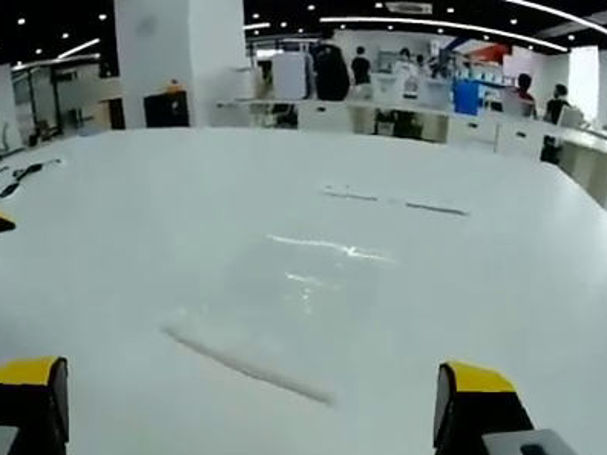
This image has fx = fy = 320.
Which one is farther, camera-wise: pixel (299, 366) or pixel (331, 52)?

pixel (331, 52)

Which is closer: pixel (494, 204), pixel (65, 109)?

pixel (494, 204)

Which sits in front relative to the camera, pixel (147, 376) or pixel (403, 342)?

pixel (147, 376)

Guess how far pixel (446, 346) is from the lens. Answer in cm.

27.2 cm

